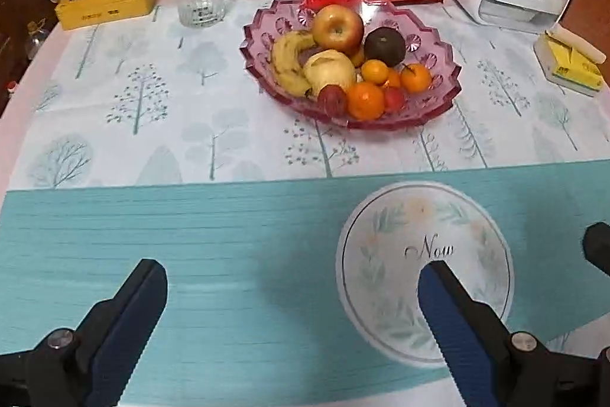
1. What's the actual width across the red apple seen at (x=337, y=28) (m)?
0.066 m
2. How far back from the lens is the red apple seen at (x=337, y=28) (m)?
0.424 m
